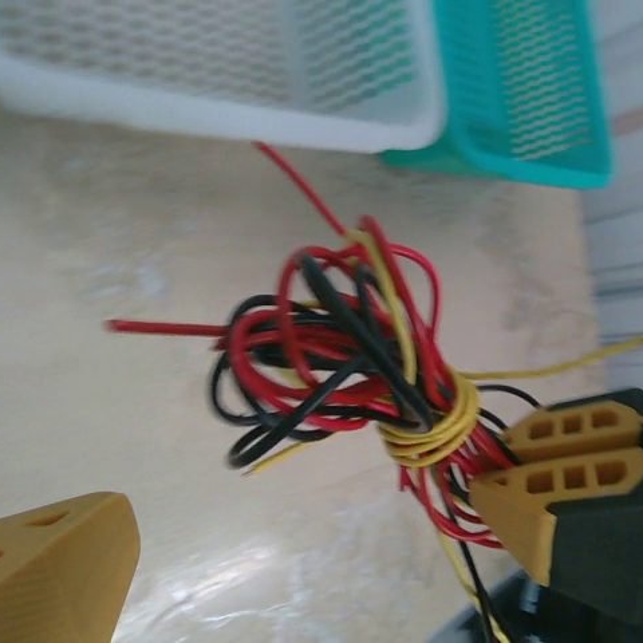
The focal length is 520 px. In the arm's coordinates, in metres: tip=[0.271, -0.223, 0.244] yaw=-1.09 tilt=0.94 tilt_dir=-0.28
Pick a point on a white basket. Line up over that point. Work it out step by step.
White basket: pixel (331, 74)
Spot straight below the gripper: (69, 441)
Offset right in the picture: about 0.132 m
Offset up in the picture: about 0.249 m
Picture right, in the arm's axes = (cos(yaw), sin(yaw)) = (cos(-1.09), sin(-1.09)) = (0.462, -0.887)
Picture up, in the arm's axes = (-sin(yaw), cos(yaw)) = (0.887, 0.462)
Move = offset right * picture right + offset up * picture up = 0.132 * (0.462, -0.887) + 0.249 * (0.887, 0.462) = (0.282, -0.002) m
Goal = tip + move = (0.271, -0.223) + (0.282, -0.002) = (0.553, -0.225) m
Length of the move = sqrt(0.282^2 + (-0.002)^2) = 0.282 m
Lined up already (within 0.02 m)? 0.282 >= 0.02, so no
